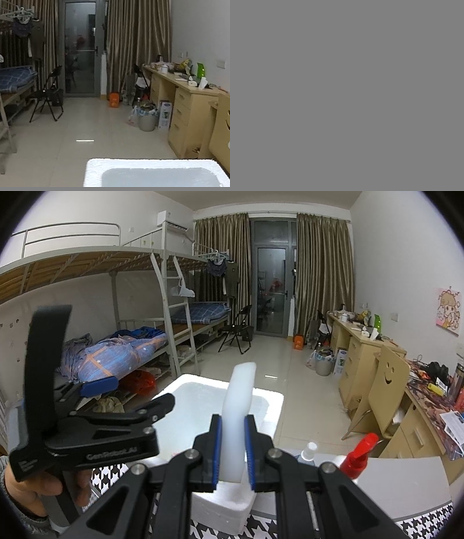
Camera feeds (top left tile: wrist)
- i need the depth for the spot at (145, 114)
A: 427 cm B: 237 cm
- B: 237 cm
- Measured from the camera, is the spot at (169, 150) farther than the spot at (1, 172)?
A: No B: Yes
- B: Yes
- How much distance separates the camera from the spot at (18, 153)?
A: 27 cm B: 50 cm C: 176 cm D: 94 cm
- C: 176 cm
- Let me know the depth of the spot at (166, 71).
A: 564 cm B: 837 cm C: 379 cm D: 255 cm
- D: 255 cm
- what depth is the spot at (141, 77) at
A: 198 cm B: 471 cm C: 128 cm D: 305 cm
- D: 305 cm
- Under 130 cm from the camera, the spot at (182, 42)?
A: Yes B: No
- B: No
